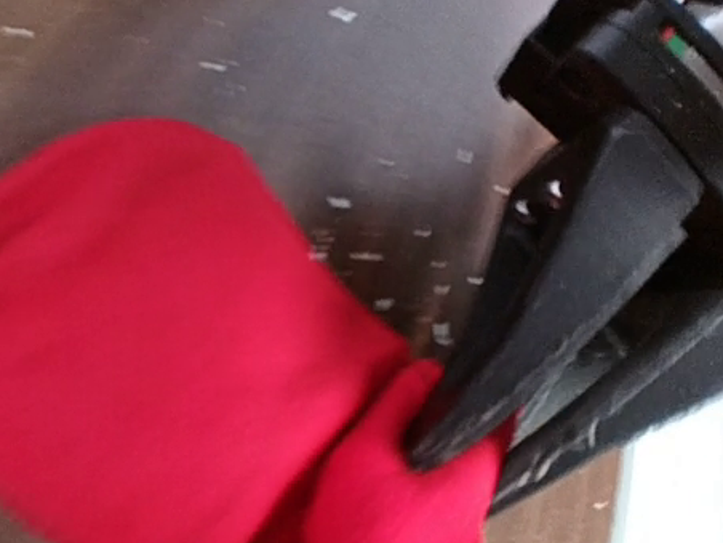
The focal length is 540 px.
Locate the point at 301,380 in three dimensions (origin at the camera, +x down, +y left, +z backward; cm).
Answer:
(2.2, 1.2, -10.6)

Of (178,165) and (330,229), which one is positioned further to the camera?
(330,229)

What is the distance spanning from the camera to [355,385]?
11.2 centimetres

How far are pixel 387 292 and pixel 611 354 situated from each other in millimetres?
61

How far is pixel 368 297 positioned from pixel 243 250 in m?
0.04

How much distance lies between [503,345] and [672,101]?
5.4cm

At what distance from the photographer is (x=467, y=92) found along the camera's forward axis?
202 millimetres

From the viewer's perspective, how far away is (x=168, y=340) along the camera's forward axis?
0.10 meters

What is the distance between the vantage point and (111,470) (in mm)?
84

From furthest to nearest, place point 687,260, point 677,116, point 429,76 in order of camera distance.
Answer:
point 429,76 > point 687,260 > point 677,116

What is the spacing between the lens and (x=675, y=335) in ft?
0.29

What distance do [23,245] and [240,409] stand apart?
0.171ft

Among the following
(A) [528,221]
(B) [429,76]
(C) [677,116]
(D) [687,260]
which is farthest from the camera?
(B) [429,76]

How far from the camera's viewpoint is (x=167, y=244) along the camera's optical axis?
0.10 meters

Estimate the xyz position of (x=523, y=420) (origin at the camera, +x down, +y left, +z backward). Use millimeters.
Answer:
(32, -36, -113)

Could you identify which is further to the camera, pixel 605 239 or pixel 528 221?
pixel 528 221

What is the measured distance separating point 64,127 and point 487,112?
156 mm

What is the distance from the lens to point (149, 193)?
0.338ft

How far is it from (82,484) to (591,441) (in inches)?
3.72

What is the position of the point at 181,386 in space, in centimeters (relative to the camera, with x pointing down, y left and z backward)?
(2.1, 3.4, -9.5)

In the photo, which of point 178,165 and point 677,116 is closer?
point 677,116

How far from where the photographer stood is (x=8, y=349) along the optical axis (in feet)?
0.26

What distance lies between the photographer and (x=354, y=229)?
144 millimetres
